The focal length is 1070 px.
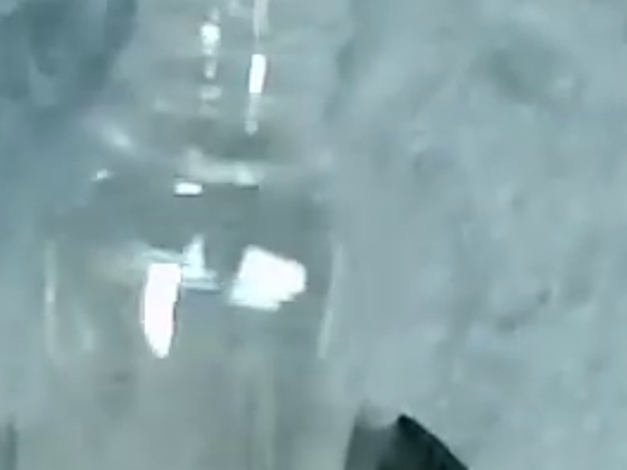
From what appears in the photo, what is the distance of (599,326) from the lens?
132 millimetres

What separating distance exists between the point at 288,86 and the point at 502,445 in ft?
0.182

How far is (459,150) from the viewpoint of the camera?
0.123 metres

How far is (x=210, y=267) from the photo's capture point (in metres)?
0.116

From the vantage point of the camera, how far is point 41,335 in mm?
122

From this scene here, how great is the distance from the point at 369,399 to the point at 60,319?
3.8cm

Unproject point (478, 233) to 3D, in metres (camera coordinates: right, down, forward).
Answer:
(0.019, 0.000, 0.127)

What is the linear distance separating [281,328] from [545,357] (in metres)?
0.034

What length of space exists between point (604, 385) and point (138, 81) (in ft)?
0.223

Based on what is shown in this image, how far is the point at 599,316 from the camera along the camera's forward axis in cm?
13.2

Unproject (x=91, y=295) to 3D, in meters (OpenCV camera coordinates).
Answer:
(-0.025, 0.007, 0.117)

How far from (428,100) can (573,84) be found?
0.052ft

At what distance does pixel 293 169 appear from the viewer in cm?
11.5

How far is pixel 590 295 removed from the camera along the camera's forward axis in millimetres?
131

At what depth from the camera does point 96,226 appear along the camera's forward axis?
11.7 cm

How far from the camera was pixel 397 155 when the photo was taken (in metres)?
0.122

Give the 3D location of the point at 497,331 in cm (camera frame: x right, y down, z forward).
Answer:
(2.2, 1.2, 13.2)
